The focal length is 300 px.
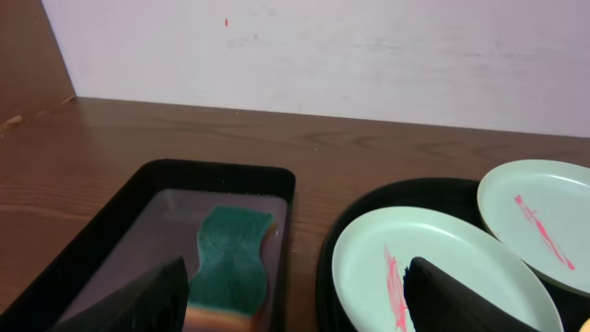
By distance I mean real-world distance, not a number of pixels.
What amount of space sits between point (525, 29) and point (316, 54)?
353 mm

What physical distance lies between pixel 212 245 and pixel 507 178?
370 mm

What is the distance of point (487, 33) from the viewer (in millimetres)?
503

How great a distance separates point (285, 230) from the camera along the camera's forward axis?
0.330 m

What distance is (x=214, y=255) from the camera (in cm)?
26.9

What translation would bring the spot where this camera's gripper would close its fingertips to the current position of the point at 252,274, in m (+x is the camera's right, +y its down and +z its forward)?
(-0.038, 0.058, 0.159)

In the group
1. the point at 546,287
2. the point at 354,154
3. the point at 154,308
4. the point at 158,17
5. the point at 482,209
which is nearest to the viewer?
the point at 154,308

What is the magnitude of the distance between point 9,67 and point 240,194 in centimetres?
49.3

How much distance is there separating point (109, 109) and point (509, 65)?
2.520ft

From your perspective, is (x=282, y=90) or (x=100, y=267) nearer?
(x=100, y=267)

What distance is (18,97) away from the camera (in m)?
0.535

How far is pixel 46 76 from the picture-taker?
0.584m

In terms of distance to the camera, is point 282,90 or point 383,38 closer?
point 383,38

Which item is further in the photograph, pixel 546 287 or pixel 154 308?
pixel 546 287

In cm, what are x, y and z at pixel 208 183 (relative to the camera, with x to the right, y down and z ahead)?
(-11.4, 2.3, 38.3)

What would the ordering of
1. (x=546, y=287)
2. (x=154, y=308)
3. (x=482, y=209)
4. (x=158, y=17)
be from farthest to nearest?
1. (x=158, y=17)
2. (x=482, y=209)
3. (x=546, y=287)
4. (x=154, y=308)

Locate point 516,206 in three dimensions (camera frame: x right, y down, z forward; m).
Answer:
(0.264, 0.048, 0.357)

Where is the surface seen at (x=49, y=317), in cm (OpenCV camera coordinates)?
(-19.6, 12.0, 23.4)

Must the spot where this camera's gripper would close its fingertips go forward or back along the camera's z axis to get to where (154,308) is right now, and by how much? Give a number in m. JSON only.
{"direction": "back", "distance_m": 0.020}

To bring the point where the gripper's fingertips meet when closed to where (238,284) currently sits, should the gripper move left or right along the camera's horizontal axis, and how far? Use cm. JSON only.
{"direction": "left", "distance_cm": 4.7}

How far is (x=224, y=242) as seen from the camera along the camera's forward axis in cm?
28.1

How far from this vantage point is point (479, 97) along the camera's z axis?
1.842 feet

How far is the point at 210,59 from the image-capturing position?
0.578m

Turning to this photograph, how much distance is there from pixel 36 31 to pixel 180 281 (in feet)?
2.337

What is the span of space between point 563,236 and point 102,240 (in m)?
0.484

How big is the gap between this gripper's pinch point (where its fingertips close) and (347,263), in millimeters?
211

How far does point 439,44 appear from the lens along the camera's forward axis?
1.704 ft
